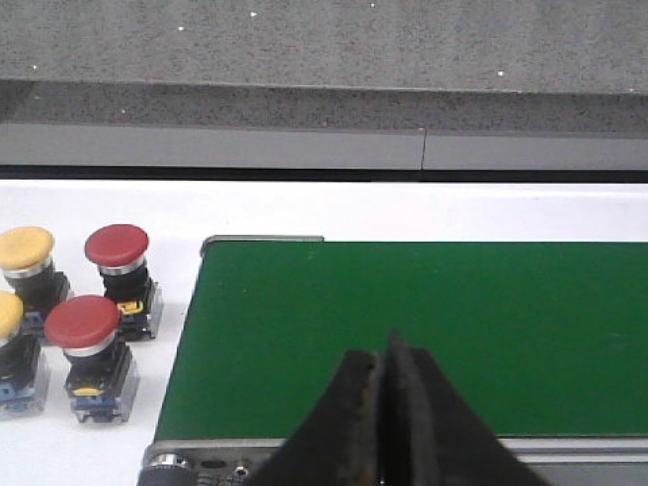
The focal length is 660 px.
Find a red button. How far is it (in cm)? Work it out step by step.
Pixel: (114, 246)
Edge pixels: (85, 245), (147, 245)
Span in the image = 147 - 85 = 62 px
True span ≈ 3.7 cm
Distance = focal length × true span / span in the image = 660 × 3.7 / 62 = 39.4 cm
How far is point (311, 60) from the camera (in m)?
0.581
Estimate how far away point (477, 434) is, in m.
0.086
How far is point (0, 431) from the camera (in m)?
0.394
